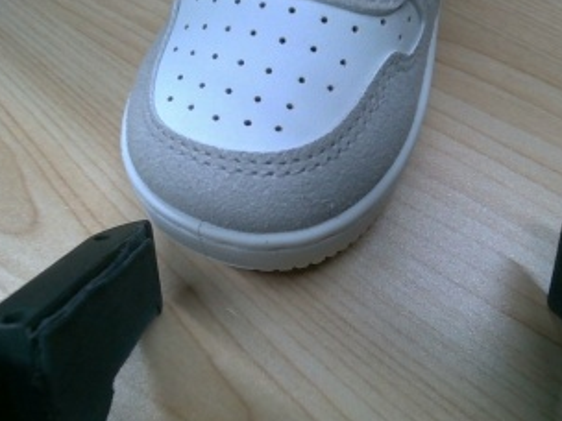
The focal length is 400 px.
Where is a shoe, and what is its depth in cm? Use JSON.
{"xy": [280, 95], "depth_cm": 8.4}
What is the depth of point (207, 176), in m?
0.081
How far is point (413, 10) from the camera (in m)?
0.096
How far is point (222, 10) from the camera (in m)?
0.089
